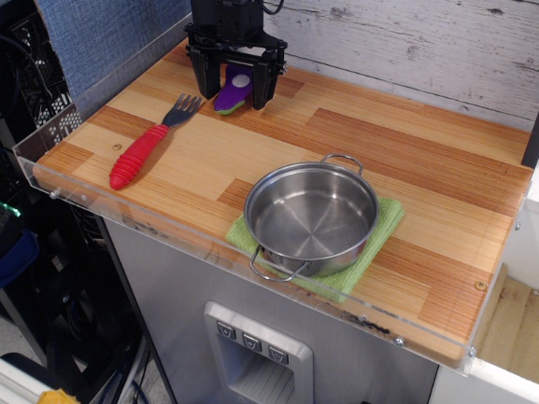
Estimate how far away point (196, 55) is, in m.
0.53
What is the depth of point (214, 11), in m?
0.50
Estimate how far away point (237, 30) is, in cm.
49.8
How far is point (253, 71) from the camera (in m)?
0.51
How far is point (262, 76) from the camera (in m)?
0.51
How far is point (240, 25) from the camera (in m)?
0.49
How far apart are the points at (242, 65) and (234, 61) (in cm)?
0.9
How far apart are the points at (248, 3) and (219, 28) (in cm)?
3.4
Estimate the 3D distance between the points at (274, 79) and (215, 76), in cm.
6.2
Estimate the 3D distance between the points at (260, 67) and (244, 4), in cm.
5.5
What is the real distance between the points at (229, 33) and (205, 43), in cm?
3.9
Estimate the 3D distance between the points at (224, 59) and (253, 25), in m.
0.04
